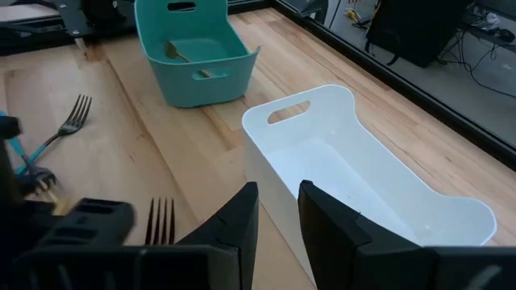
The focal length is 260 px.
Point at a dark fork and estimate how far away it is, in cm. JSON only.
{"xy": [162, 220], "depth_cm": 25.7}
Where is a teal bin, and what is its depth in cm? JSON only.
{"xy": [196, 28], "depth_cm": 46.4}
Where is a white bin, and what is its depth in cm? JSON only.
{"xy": [318, 147], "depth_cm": 33.7}
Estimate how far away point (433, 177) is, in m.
0.33
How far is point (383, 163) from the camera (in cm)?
28.2
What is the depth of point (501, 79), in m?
2.14
